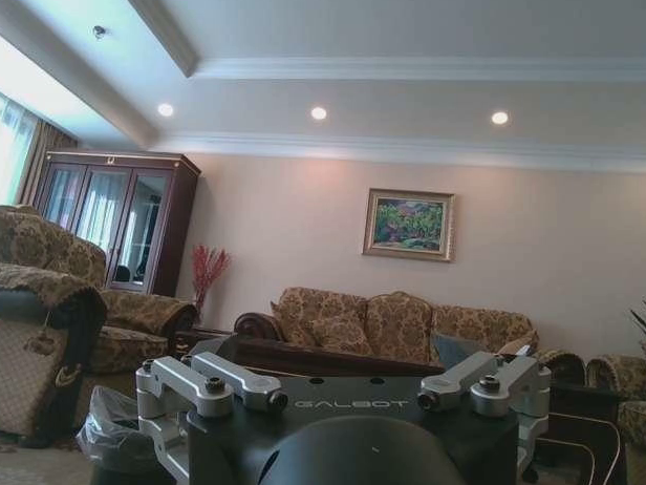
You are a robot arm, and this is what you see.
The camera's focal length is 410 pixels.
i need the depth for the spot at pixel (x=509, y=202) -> 3718 mm.
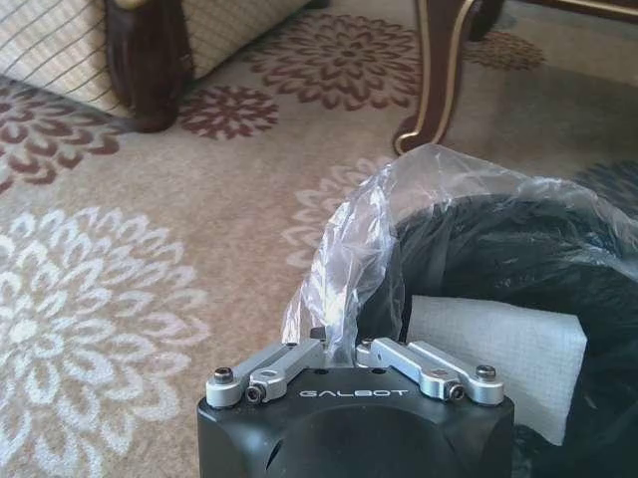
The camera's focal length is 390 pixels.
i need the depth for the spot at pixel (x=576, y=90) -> 1026 mm.
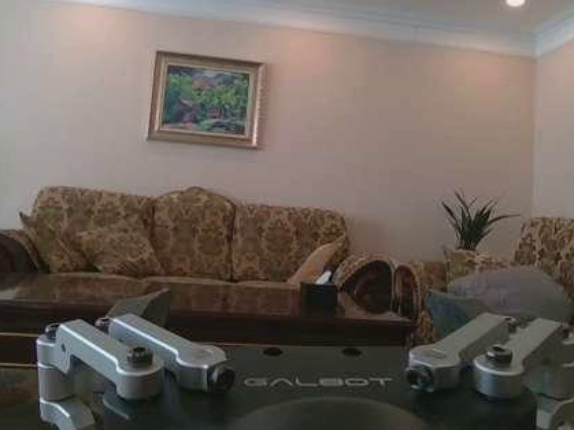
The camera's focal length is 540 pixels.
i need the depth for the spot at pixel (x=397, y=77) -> 4063 mm.
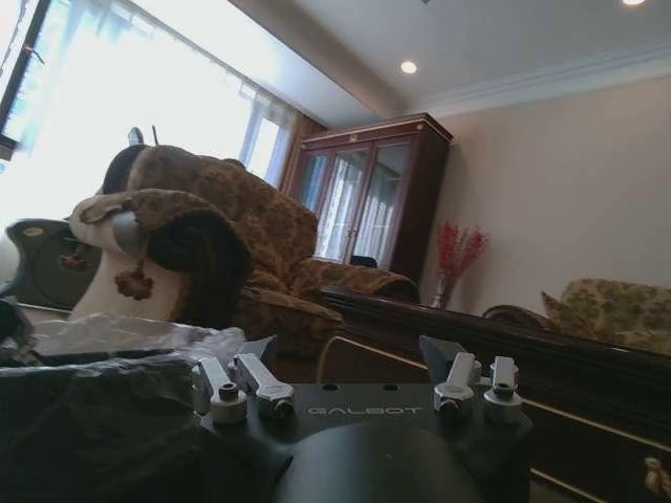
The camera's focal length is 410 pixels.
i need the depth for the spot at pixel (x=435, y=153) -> 3321 mm.
